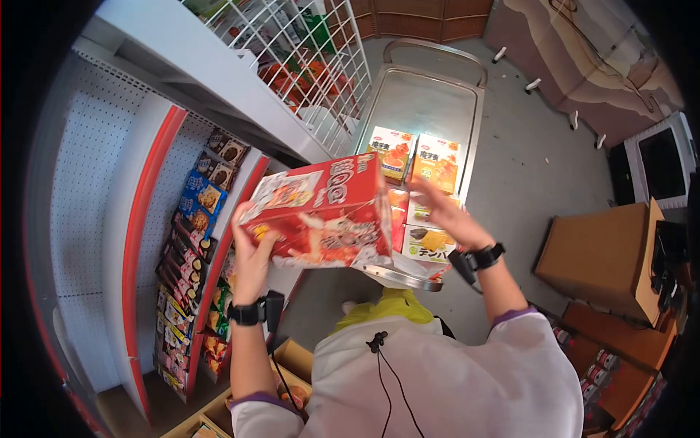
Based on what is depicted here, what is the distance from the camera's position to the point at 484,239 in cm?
33.8

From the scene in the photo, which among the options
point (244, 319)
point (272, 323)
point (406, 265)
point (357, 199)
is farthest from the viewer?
point (406, 265)

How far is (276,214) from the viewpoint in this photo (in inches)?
10.94

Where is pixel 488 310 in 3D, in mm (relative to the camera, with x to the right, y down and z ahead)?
(230, 159, 349)

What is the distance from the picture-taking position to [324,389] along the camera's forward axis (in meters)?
0.298

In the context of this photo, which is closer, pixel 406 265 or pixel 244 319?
pixel 244 319

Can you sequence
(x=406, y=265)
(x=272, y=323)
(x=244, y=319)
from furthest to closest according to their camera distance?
(x=406, y=265) → (x=272, y=323) → (x=244, y=319)

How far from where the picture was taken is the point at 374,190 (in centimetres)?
25.5

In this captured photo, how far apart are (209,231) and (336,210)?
53.0cm

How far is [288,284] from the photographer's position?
1403mm

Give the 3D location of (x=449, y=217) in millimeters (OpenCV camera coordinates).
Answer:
(137, -11, 346)

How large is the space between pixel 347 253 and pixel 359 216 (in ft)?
0.261

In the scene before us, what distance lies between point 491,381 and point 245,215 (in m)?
0.385

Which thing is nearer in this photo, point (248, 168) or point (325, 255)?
point (325, 255)

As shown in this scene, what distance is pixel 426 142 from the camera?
1.856 feet

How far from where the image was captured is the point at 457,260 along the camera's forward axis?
0.373 m

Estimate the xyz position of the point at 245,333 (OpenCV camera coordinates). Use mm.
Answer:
(-185, 168, 282)

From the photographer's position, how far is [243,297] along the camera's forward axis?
284 mm

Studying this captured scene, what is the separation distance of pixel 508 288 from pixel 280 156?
1.484 meters

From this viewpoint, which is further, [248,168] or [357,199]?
[248,168]

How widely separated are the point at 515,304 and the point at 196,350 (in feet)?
3.686

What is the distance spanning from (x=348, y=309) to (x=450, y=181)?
1.147 metres

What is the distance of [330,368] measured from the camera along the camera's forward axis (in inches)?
14.07
